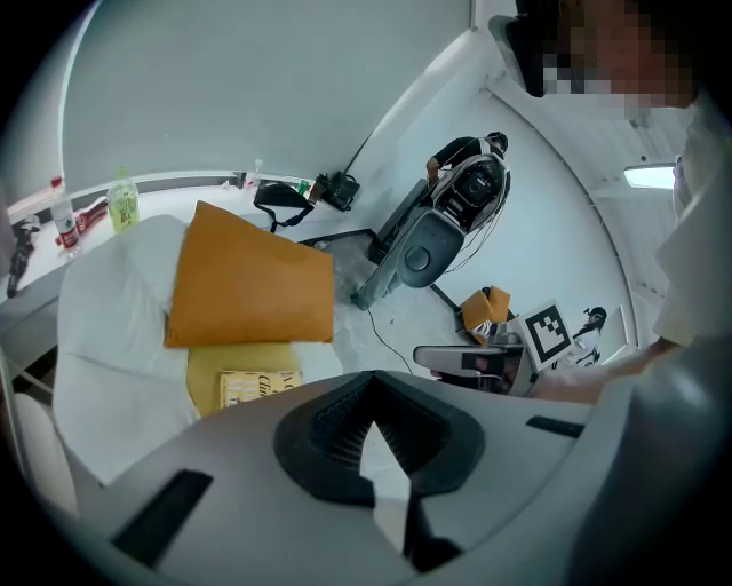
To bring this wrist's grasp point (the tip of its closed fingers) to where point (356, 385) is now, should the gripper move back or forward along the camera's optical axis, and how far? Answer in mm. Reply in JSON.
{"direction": "back", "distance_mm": 23}

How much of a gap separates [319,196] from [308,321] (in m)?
0.968

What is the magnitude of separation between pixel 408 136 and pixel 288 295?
5.171 ft

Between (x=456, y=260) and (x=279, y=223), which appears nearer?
(x=279, y=223)

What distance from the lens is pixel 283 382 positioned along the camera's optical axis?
447mm

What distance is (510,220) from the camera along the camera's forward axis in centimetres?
167.0

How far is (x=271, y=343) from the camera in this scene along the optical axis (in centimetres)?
52.8

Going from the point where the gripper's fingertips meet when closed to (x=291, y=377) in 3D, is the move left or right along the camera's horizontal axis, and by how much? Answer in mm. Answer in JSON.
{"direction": "left", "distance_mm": 237}

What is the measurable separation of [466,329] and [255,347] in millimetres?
2205

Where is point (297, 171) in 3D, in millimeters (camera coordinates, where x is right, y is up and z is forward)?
(-433, 756, 938)

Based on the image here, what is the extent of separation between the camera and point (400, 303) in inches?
66.70

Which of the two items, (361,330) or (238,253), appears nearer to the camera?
(238,253)

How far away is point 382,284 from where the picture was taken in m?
1.157

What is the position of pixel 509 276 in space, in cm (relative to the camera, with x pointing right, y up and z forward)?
(196.0, 17.0, 194.5)

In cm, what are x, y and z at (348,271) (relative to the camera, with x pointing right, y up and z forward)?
(-15.3, 15.3, 151.9)

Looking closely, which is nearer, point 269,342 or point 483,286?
point 269,342

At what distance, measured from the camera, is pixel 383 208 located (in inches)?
84.71

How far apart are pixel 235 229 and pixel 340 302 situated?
0.869 m

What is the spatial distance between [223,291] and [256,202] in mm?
608

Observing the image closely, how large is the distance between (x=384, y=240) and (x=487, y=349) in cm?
182.6

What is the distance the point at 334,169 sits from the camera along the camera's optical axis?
3.933ft

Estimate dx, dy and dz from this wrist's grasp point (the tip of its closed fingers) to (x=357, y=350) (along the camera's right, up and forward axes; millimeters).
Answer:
(-58, -329, 915)

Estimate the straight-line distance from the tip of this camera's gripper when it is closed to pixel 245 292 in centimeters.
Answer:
42.6

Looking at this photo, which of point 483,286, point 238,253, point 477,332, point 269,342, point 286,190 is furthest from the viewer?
point 483,286

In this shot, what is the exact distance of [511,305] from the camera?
6.779ft

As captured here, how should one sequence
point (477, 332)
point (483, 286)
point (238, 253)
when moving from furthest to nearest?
point (483, 286)
point (477, 332)
point (238, 253)

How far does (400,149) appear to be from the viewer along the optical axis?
1249mm
